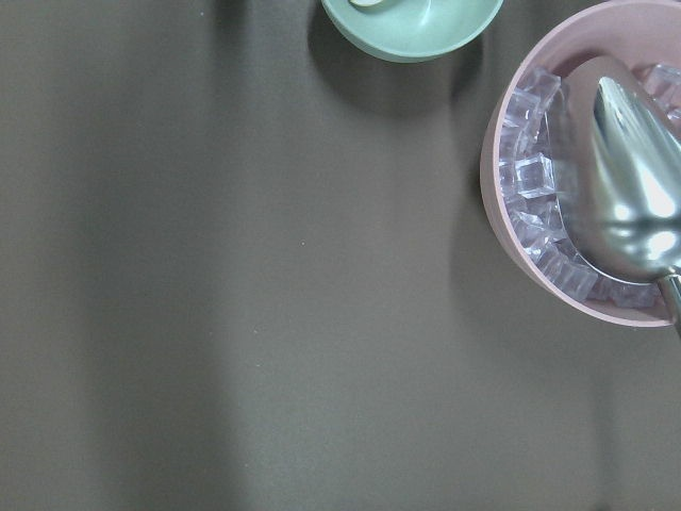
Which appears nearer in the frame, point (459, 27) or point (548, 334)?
point (459, 27)

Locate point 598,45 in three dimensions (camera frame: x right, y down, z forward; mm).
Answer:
(172, -140, 328)

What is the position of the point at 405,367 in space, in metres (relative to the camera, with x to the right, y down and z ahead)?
(0.049, 0.088, 0.379)

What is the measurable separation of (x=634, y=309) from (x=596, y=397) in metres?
0.108

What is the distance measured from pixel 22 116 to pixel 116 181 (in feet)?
0.258

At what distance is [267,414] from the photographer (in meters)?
0.369

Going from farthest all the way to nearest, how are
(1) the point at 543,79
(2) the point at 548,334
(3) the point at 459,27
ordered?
(2) the point at 548,334
(3) the point at 459,27
(1) the point at 543,79

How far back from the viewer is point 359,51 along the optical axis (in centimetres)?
37.3

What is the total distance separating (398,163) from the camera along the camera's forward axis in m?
0.378

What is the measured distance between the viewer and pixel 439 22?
366mm

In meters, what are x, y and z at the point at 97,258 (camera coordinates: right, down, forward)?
(-0.176, 0.003, 0.355)

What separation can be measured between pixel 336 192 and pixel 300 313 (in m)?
0.096

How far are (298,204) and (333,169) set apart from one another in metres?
0.038

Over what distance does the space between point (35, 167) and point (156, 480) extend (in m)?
0.243

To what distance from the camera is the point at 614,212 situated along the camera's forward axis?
30.1 cm

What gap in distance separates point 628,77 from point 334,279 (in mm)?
242

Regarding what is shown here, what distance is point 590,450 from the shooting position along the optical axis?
15.56 inches

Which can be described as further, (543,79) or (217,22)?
(217,22)

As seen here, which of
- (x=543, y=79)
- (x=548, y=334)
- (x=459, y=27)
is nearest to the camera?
(x=543, y=79)

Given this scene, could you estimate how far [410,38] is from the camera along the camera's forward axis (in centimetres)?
36.7

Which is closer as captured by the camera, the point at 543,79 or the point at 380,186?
the point at 543,79

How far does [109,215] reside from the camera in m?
0.355

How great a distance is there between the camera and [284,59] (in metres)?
0.368
